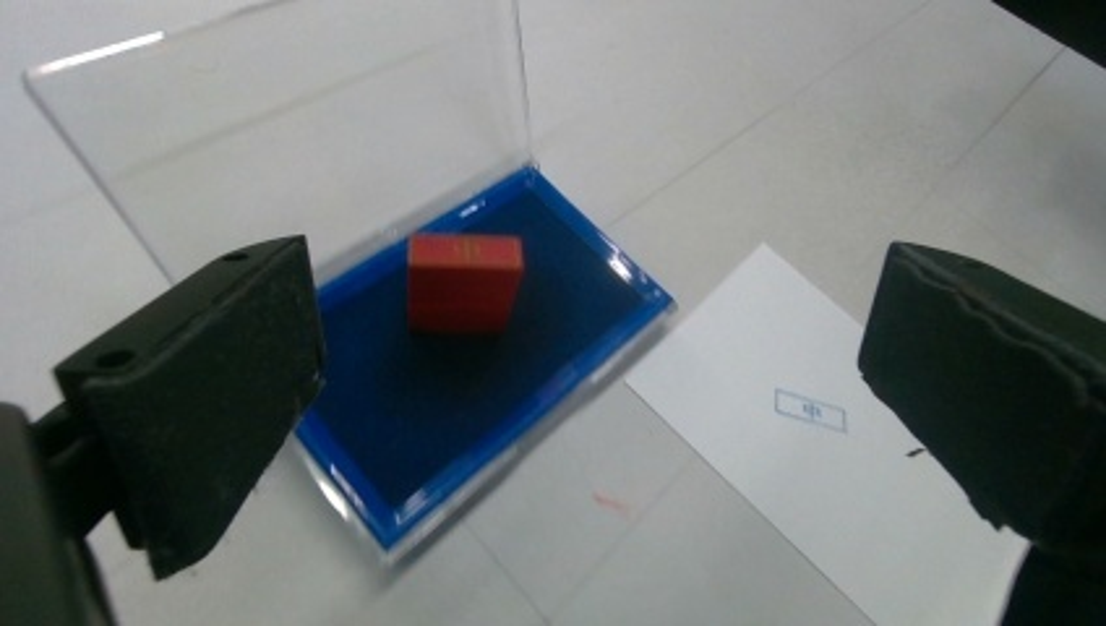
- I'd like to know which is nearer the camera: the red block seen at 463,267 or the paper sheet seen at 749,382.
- The red block.
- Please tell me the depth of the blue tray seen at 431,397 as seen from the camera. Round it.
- 18 cm, roughly.
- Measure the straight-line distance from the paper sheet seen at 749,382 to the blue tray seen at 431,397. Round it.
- About 12 cm.
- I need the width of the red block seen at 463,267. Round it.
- Around 3 cm, I'd say.
